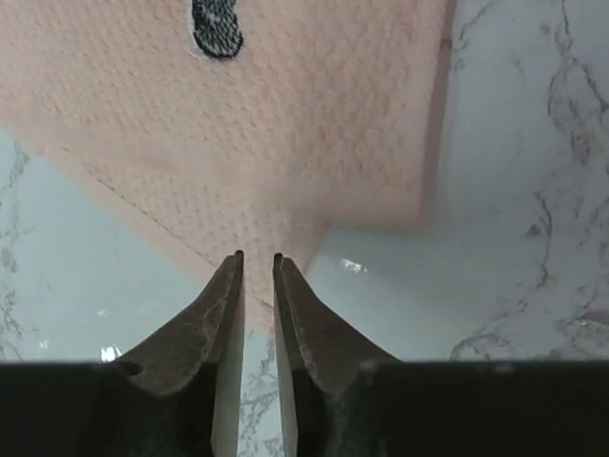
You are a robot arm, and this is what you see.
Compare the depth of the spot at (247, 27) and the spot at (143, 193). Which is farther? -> spot at (143, 193)
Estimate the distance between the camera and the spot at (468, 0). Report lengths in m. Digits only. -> 0.119
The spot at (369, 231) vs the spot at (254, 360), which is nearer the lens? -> spot at (369, 231)
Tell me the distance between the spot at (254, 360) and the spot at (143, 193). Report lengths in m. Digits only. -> 0.073
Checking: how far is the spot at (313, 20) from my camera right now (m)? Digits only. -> 0.138
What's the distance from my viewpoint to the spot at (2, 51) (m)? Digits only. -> 0.194
